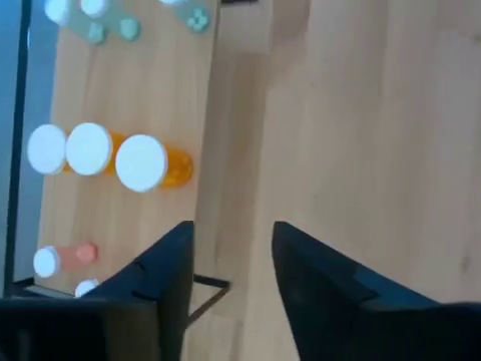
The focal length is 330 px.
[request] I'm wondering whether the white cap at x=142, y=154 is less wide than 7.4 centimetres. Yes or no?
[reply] Yes
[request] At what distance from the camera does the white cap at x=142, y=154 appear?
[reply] 25.8 centimetres
